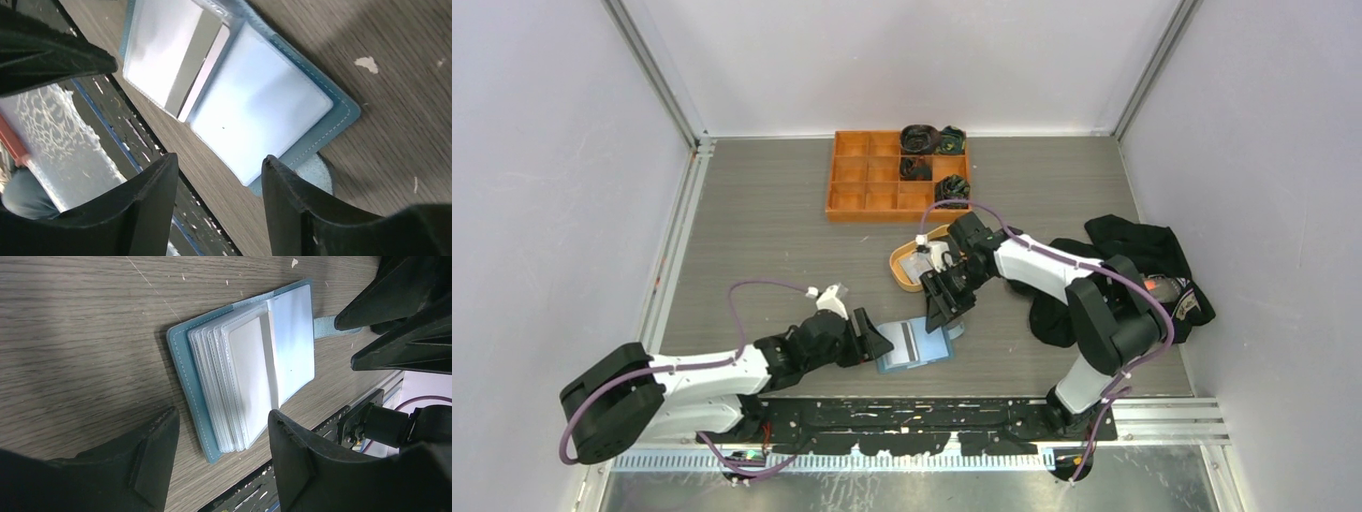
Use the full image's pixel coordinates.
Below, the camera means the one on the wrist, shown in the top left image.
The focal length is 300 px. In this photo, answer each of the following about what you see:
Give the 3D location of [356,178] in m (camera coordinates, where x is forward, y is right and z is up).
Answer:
(0.164, 0.072, -0.028)

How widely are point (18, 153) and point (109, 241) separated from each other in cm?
69.5

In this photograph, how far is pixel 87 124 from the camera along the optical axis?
355mm

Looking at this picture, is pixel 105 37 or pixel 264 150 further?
pixel 105 37

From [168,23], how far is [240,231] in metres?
0.183

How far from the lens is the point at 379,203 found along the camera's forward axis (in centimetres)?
16.2

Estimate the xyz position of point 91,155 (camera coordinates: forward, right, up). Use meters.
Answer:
(0.394, -0.180, -0.037)

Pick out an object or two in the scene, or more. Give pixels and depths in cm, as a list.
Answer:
- card holder [265,103]: 16.4 cm

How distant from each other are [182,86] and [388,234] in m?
0.161

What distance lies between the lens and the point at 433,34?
0.113 metres

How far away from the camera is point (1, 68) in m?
0.171

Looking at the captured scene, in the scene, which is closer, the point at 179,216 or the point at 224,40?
the point at 224,40

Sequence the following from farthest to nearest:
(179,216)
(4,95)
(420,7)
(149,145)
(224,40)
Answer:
(179,216), (149,145), (4,95), (224,40), (420,7)

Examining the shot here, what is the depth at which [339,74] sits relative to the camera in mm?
143

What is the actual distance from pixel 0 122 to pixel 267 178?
0.705 metres

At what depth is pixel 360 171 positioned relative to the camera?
160mm

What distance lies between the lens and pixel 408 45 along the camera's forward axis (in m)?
0.120

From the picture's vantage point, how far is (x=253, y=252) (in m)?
0.265
